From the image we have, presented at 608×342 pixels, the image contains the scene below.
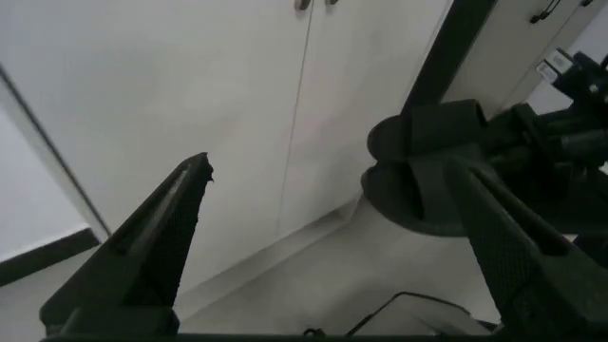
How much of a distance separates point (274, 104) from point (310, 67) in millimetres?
46

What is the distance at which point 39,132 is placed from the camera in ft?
0.557

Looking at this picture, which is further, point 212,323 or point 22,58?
point 212,323

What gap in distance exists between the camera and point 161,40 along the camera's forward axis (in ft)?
0.590

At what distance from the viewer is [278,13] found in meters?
0.221

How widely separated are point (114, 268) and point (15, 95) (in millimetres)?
135

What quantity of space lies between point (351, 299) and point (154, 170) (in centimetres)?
56.8

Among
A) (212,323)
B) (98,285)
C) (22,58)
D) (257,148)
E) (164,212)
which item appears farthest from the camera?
(212,323)

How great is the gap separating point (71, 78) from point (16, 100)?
1.02 inches

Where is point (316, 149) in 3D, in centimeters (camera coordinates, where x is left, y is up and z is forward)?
(-1.8, 3.1, 37.2)

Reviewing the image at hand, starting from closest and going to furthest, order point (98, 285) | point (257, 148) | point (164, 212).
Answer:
point (98, 285) → point (164, 212) → point (257, 148)

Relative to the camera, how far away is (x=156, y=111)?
206 mm

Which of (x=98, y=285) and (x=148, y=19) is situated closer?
(x=98, y=285)

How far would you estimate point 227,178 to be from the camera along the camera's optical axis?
0.985 feet

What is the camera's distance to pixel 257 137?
292 millimetres

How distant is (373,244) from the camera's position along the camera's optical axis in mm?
781

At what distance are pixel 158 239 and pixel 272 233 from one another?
0.377 metres

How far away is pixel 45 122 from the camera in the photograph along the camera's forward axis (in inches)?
6.48

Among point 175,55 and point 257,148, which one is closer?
point 175,55

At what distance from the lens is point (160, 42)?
0.180m

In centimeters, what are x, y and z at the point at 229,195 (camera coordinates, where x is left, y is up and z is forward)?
(7.4, -2.0, 32.0)

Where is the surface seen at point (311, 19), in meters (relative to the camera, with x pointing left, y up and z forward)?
(-0.008, 0.123, 0.243)

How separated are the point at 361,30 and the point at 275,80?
0.328 ft
